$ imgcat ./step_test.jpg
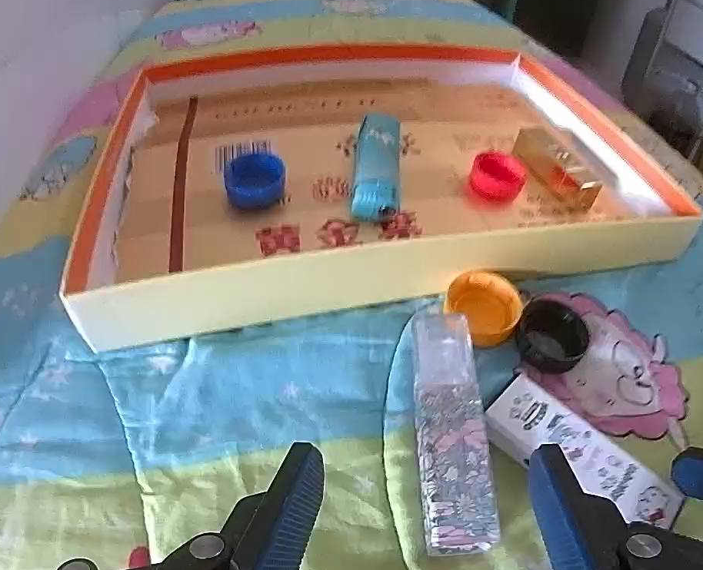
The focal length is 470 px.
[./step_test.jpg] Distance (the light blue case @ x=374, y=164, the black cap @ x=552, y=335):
12 centimeters.
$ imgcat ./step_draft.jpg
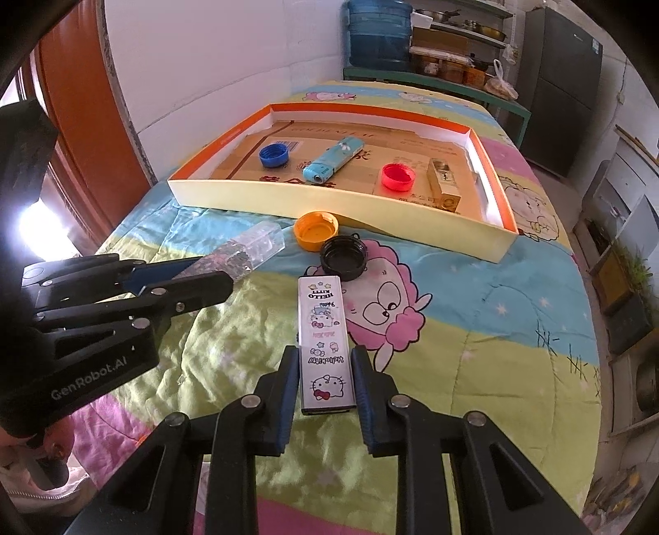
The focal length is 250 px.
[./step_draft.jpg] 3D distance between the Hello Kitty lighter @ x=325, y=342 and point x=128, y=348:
9 centimeters.
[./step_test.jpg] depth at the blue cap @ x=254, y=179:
23 centimeters.
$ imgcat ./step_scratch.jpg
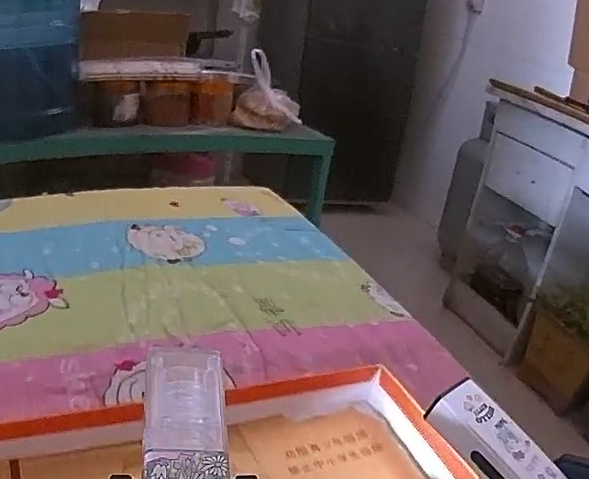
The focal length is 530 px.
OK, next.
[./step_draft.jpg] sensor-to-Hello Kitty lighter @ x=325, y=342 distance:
12 centimeters.
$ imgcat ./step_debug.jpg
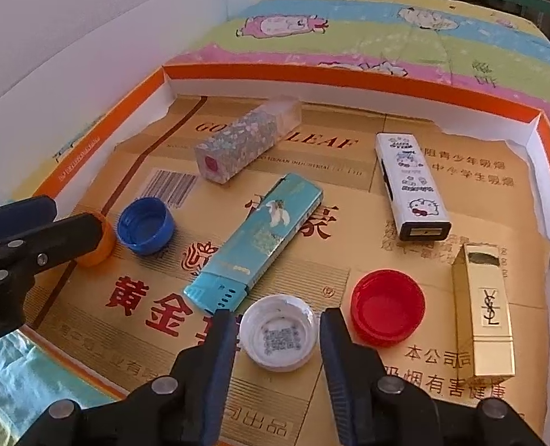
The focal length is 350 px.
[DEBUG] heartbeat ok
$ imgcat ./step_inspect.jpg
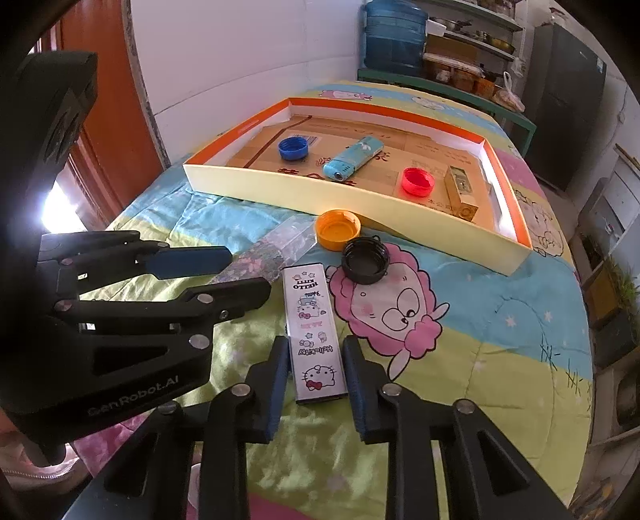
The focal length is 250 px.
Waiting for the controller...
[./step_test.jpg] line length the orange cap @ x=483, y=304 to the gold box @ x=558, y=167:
12 centimeters.
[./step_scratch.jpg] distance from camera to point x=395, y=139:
241 centimeters.
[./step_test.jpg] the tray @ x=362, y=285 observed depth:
18 centimeters.
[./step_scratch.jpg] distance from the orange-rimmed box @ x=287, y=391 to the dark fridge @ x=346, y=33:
198 centimeters.
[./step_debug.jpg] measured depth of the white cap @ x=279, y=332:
14 centimeters.
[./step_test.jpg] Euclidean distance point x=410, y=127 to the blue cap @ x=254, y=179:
11 centimeters.
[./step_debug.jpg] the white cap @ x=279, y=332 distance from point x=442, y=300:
7 centimeters.
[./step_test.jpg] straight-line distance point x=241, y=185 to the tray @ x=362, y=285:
9 centimeters.
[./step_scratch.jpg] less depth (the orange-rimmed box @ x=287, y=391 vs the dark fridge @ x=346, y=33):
The orange-rimmed box.
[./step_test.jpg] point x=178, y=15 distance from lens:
55 centimeters.
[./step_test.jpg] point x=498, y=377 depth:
17 centimeters.
